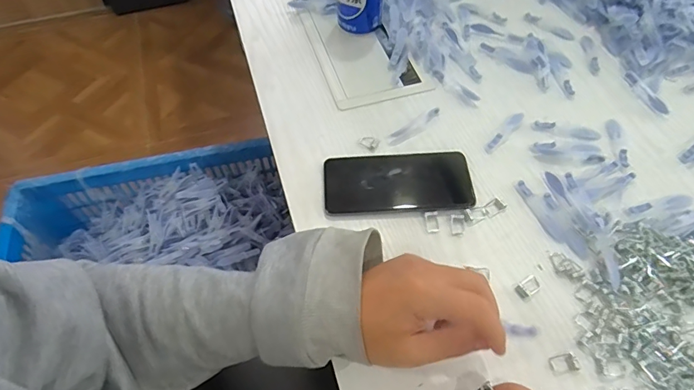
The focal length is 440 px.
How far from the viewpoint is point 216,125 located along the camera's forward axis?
4.863 feet

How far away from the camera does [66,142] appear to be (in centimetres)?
138.5

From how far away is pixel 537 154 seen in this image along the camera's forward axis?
0.51m

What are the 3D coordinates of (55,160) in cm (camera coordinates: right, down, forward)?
(-91.2, -10.9, 136.7)

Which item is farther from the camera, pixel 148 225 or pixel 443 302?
pixel 148 225

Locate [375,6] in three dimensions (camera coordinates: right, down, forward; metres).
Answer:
(0.039, -0.257, 0.595)

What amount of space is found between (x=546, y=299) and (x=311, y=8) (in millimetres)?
520

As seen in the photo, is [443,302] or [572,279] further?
[572,279]

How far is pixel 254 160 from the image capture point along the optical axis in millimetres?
963

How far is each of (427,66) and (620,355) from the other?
0.40 meters

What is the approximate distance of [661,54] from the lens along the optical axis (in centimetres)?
58.8

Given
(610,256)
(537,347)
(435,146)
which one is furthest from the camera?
(435,146)

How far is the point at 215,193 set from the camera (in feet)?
2.97

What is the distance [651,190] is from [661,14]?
289mm

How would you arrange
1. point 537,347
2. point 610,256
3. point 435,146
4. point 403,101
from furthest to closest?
point 403,101 > point 435,146 > point 610,256 > point 537,347

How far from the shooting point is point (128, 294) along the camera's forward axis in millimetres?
373

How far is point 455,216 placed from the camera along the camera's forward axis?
46.4 centimetres

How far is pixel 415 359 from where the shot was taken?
0.33m

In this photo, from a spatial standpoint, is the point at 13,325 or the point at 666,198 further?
the point at 666,198

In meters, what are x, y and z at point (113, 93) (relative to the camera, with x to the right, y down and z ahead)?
(-0.812, -0.353, 1.519)

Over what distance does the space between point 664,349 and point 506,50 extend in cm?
40.6

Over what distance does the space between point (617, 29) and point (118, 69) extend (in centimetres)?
157.6

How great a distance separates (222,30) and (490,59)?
1.45 m
